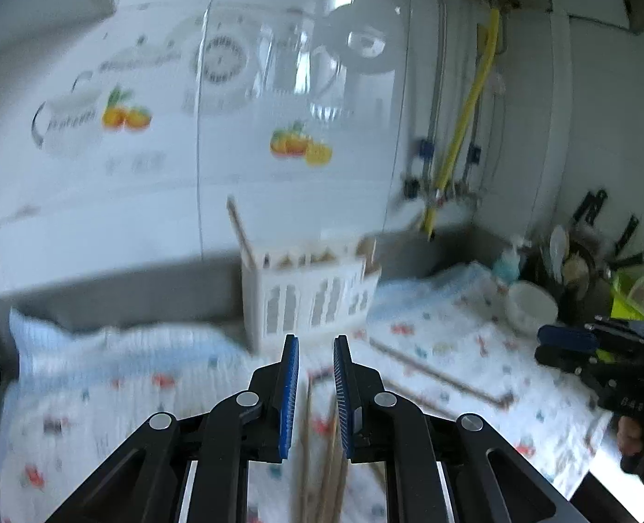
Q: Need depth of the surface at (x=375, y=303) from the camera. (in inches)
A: That's 20.6 inches.
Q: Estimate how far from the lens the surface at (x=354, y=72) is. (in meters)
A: It's 0.368 meters away.
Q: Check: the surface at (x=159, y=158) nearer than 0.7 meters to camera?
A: yep
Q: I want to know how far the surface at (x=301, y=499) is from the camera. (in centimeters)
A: Maybe 20.4 centimeters.
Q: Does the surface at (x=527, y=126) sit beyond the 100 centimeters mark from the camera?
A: nope
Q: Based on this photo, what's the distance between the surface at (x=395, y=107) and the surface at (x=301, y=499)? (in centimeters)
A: Best guess: 56.2 centimeters.
